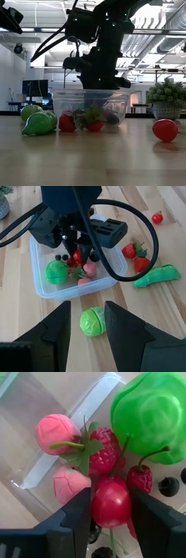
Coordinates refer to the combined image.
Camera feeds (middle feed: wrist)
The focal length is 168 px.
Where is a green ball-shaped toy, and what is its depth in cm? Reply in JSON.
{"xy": [91, 321], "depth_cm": 29.0}
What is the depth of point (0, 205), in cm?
48.8
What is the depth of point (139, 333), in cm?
6.4
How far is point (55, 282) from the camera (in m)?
0.35
